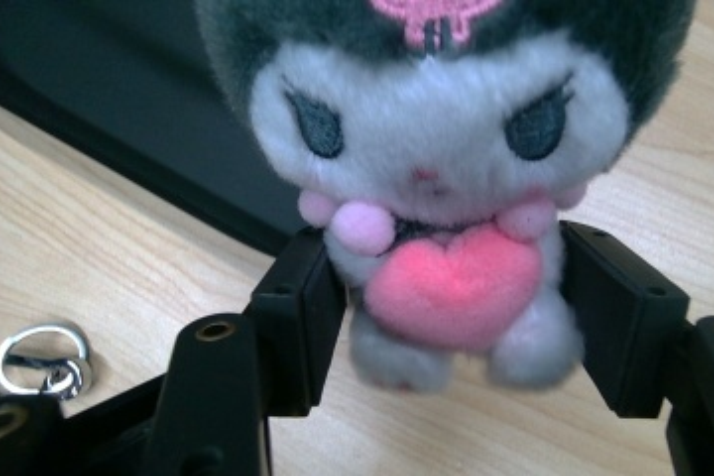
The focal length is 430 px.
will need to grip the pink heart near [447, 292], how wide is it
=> I'd say 2.6 cm.
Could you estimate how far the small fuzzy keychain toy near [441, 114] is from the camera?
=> Estimated at 6.5 cm.
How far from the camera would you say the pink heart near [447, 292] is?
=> The pink heart near [447, 292] sits about 7.7 cm away.
